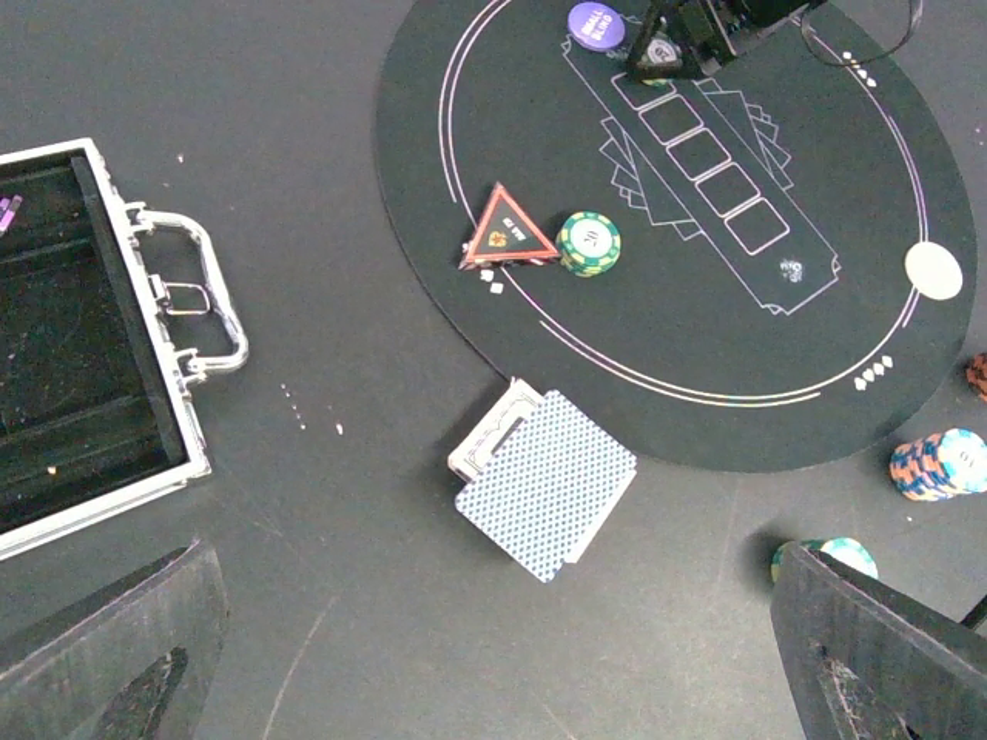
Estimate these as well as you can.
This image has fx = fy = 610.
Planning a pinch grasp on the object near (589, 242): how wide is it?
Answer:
approx. 4.2 cm
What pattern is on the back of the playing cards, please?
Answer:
A repeating blue and white pattern
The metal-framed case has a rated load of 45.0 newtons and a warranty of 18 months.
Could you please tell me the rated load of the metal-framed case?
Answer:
The rated load of the metal-framed case is 45.0 newtons.
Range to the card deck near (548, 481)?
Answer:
approx. 32.5 cm
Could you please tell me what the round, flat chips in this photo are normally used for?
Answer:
Betting in poker games
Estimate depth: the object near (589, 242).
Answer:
approx. 39.7 cm
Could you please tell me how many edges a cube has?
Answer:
Twelve edges
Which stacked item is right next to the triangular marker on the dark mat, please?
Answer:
A stack of green and yellow chips
